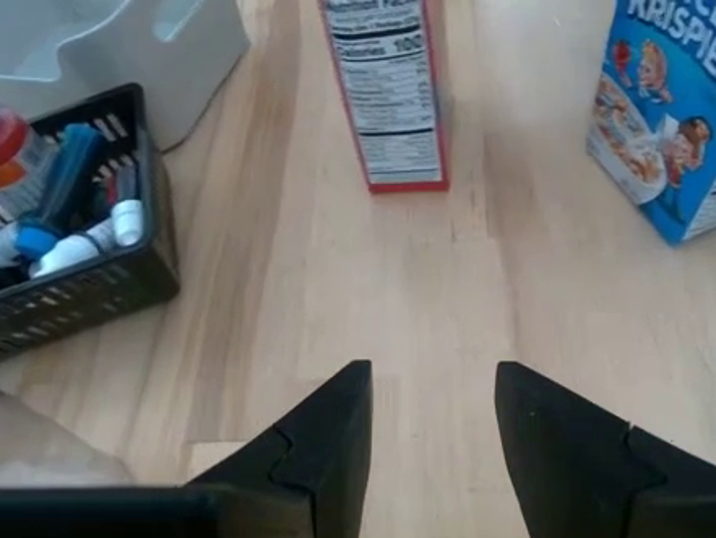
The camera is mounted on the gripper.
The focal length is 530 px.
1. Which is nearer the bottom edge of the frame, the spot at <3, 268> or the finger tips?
the finger tips
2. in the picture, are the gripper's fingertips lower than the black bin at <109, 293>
yes
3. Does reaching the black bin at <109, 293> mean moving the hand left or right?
left
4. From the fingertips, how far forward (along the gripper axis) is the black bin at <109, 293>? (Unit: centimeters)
12.4
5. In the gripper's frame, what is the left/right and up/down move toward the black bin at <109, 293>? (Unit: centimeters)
left by 13.6, down by 2.3
